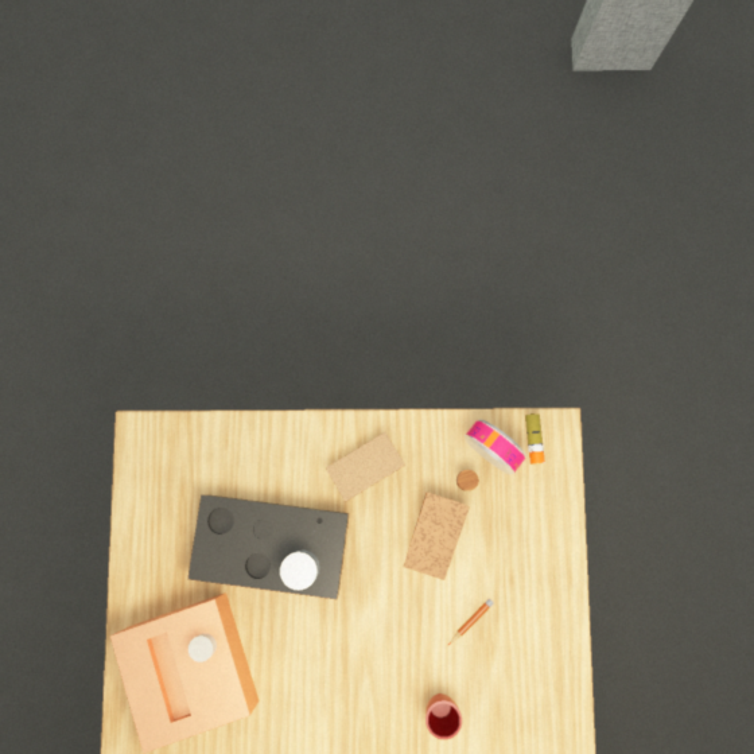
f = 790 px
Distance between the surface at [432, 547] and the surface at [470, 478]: 4 inches
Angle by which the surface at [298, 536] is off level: 0 degrees
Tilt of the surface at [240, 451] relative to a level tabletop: 0 degrees
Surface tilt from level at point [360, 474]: 0 degrees
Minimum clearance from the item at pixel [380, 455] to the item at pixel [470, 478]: 3 inches
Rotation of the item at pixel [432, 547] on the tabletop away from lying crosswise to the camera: 72 degrees
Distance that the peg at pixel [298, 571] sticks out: 2 inches
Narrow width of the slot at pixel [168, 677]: 1 inch
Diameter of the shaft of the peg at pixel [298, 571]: 2 inches
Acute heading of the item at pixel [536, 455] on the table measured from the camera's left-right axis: 85 degrees
